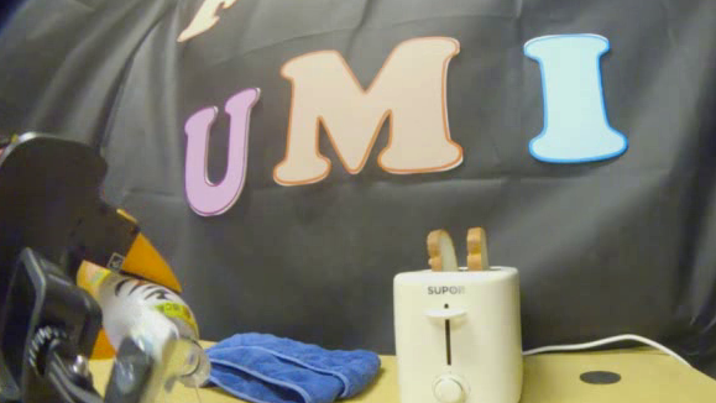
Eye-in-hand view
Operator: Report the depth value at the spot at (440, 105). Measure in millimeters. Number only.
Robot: 743
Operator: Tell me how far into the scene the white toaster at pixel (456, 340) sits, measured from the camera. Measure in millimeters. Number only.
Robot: 390
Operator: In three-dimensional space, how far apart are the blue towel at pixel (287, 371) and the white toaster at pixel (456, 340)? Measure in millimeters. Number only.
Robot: 239
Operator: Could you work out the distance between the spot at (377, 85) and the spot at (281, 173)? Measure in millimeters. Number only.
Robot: 283
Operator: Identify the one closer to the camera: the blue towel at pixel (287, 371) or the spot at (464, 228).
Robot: blue towel at pixel (287, 371)
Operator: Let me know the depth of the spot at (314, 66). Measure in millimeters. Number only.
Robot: 865
